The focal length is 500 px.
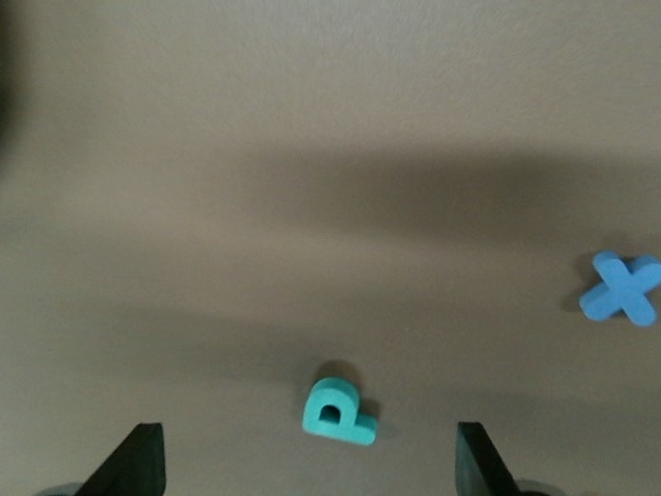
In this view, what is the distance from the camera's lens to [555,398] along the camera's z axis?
0.641ft

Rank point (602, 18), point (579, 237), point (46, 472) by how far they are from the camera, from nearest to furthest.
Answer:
point (602, 18), point (579, 237), point (46, 472)

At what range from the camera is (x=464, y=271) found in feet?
0.60

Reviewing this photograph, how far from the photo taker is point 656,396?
189mm

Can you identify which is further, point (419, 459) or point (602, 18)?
point (419, 459)

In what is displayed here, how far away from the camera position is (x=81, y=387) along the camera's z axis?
0.23m

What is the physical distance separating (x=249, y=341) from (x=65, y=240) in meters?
0.09

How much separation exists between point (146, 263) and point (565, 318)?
0.17 metres

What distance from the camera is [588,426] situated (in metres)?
0.20

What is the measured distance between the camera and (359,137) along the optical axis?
171 mm

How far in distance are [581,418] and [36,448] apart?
0.25 m

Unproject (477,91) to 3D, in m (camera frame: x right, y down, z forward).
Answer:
(0.048, -0.051, 0.160)

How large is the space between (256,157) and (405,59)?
2.43 inches

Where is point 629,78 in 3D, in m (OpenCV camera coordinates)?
(0.094, -0.053, 0.152)

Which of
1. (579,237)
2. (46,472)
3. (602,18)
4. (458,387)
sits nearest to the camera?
(602,18)

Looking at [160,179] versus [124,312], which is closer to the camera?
[160,179]

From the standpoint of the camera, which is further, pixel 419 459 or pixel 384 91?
pixel 419 459

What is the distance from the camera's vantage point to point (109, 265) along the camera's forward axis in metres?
0.20

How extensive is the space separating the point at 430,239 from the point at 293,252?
0.05 meters

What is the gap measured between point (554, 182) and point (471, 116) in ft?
0.12

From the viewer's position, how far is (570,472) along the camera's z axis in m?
0.21

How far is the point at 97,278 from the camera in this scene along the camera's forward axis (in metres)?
0.21

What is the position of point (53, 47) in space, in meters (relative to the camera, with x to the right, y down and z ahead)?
(-0.098, -0.070, 0.175)
